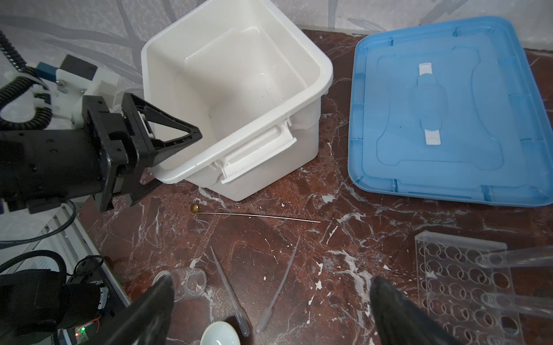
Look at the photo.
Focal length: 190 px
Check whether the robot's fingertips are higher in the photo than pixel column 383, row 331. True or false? true
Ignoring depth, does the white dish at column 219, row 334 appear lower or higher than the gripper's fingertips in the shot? lower
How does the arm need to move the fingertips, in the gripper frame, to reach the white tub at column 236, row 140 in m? left by 0.033 m, up by 0.023 m, forward by 0.141 m
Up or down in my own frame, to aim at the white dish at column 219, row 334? down
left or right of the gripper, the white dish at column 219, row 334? left
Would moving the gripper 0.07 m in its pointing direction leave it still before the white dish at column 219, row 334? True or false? true
